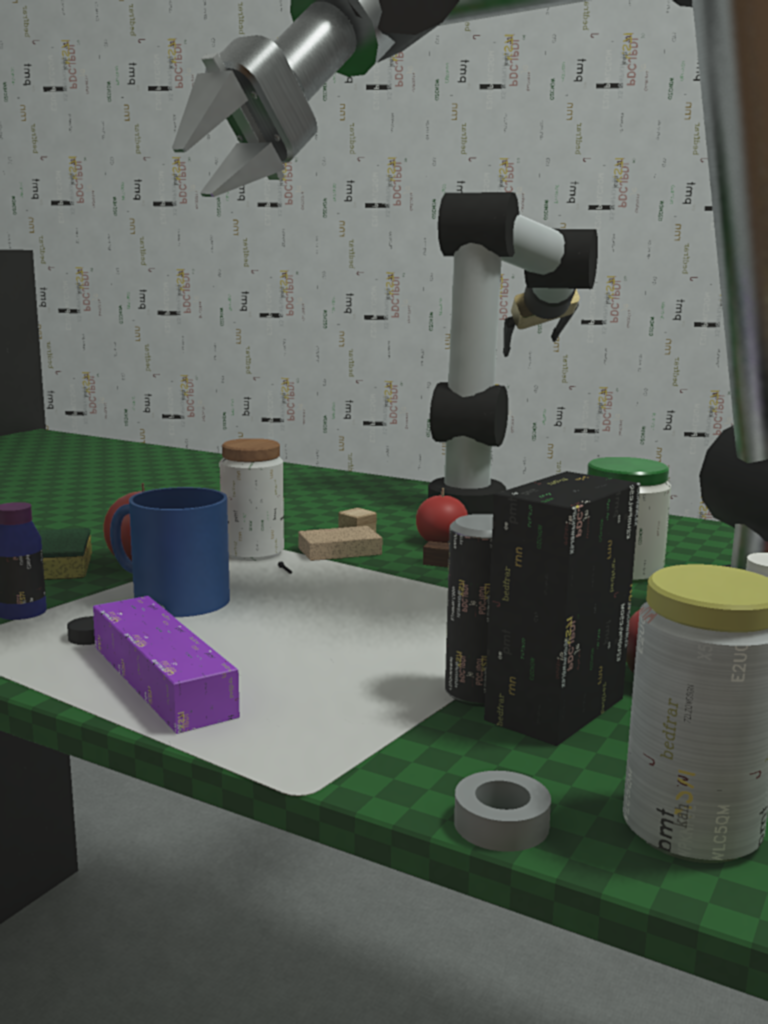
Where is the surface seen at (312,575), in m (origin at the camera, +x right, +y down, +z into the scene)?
(-0.073, 0.065, 1.013)

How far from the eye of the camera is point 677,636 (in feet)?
1.682

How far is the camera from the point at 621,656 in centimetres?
72.3

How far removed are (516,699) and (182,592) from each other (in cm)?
34.6

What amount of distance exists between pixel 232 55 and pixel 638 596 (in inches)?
23.77

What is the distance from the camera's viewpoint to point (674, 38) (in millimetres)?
2997

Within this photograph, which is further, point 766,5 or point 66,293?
point 66,293

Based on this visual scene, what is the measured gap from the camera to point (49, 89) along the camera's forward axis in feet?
10.711

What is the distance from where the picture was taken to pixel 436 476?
11.241 feet

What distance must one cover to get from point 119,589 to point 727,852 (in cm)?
62.7

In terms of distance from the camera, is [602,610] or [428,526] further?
[428,526]

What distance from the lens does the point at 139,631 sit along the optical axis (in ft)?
2.476

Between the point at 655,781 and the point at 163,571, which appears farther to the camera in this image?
the point at 163,571

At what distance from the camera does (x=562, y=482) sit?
69.5 cm

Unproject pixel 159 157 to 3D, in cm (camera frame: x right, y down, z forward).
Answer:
(-74.5, -117.7, 327.5)

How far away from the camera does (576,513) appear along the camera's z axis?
2.065ft

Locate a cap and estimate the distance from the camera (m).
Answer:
(81, 631), 0.822 m

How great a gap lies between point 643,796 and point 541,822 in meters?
0.058
